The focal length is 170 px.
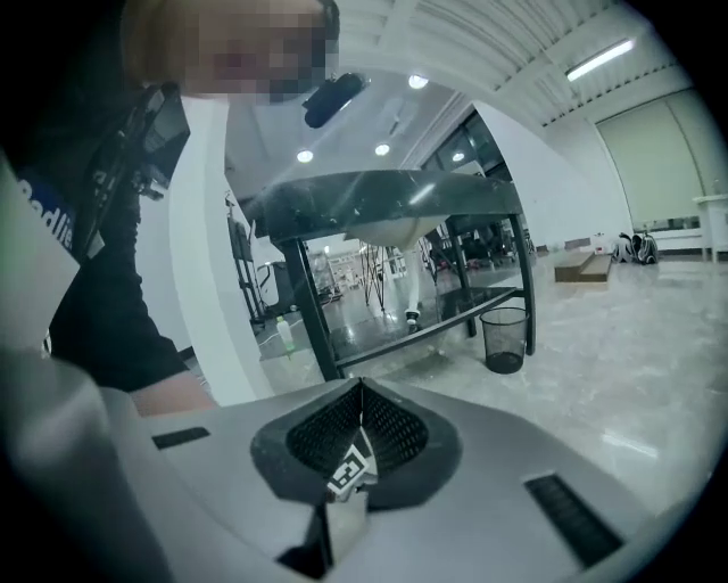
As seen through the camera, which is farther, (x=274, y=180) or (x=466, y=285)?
(x=274, y=180)

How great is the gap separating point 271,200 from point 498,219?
3.214 feet

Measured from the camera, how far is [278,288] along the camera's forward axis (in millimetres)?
3023

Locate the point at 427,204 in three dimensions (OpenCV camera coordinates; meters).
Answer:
(0.182, -0.255, 0.456)

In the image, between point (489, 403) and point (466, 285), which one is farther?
point (466, 285)

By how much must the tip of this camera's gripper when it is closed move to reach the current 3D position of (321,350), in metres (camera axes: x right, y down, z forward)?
(-0.102, 0.094, 0.303)

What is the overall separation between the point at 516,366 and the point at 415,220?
822 millimetres

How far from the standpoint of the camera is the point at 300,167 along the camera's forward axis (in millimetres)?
5112

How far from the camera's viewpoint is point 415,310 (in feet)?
2.108

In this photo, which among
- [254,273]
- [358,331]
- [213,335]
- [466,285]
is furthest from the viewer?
[254,273]

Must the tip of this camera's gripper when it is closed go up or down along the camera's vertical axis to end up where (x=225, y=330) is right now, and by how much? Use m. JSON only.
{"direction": "down", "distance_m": 0.102}

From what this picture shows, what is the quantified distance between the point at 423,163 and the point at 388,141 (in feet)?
6.523

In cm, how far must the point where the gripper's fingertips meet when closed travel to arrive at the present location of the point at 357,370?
92.0

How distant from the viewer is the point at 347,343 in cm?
64.1

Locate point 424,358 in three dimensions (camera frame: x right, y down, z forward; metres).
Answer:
(0.385, 0.430, 1.032)

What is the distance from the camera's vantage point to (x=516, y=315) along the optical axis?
70.0 centimetres

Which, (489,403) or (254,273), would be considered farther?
(254,273)

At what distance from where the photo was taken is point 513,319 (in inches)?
28.24

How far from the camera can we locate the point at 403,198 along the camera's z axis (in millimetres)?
438

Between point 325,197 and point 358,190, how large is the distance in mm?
88

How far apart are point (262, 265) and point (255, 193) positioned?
4.342m

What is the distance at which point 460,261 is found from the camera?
103.8 cm

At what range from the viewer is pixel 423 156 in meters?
5.772

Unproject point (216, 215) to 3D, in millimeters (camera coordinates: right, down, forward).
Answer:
(-719, -367, 639)

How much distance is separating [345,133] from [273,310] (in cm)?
585.1

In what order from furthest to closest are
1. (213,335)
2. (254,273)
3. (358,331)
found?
(254,273)
(358,331)
(213,335)

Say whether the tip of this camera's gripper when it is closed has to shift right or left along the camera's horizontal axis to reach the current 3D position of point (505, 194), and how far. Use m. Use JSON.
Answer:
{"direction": "right", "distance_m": 0.609}
